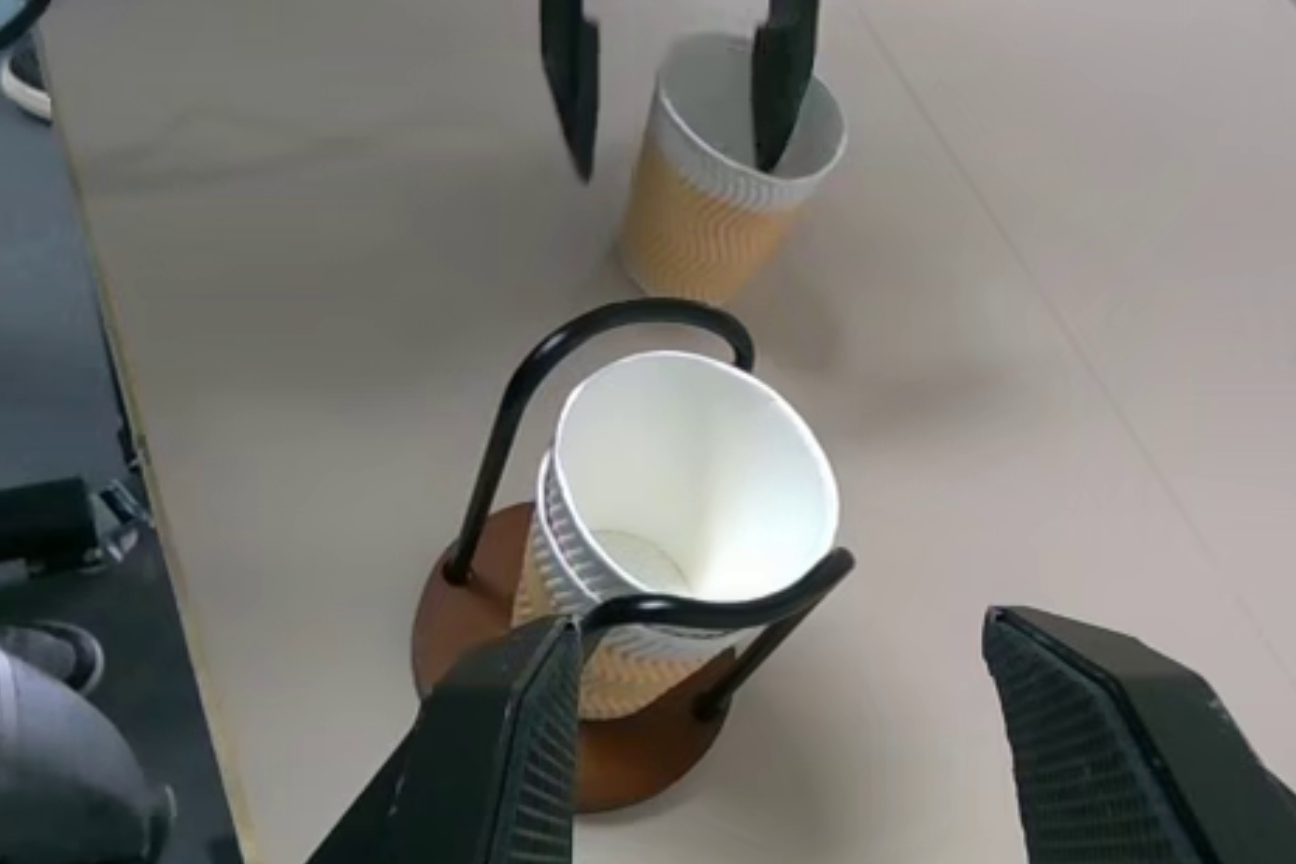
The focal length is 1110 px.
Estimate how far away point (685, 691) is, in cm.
35.3
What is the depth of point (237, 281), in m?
0.39
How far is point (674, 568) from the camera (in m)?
0.32
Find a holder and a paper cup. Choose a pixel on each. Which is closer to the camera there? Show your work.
Holder: pixel (632, 756), depth ≈ 34.0 cm
Paper cup: pixel (708, 223), depth ≈ 40.6 cm
Compare the depths: 34.0 < 40.6
Closer to the camera: holder
